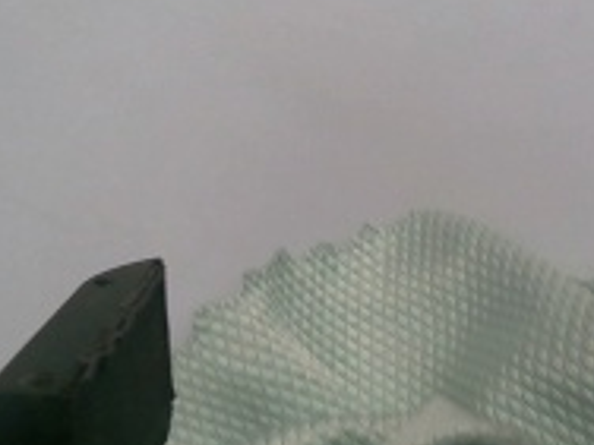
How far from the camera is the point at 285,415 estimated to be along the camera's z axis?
5.96 inches

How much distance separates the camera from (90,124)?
0.680 feet

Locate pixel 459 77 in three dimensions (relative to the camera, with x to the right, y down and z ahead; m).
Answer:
(0.051, -0.045, 0.214)

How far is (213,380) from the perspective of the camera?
16.1 cm

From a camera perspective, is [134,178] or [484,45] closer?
[134,178]

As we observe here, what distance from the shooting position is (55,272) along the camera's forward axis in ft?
0.598

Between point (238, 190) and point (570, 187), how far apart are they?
9.4cm

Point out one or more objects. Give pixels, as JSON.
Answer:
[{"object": "pale green cloth", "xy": [418, 440]}]

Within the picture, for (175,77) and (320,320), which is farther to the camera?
(175,77)

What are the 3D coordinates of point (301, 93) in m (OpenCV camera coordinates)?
(0.002, -0.039, 0.212)

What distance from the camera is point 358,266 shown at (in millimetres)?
179

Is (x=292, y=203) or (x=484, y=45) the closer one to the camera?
(x=292, y=203)

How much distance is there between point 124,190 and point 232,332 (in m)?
0.056

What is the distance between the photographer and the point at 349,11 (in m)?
0.230

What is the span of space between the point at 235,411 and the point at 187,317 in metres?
0.030

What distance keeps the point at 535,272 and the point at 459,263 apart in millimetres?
19

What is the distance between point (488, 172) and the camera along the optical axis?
196 mm

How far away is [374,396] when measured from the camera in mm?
159
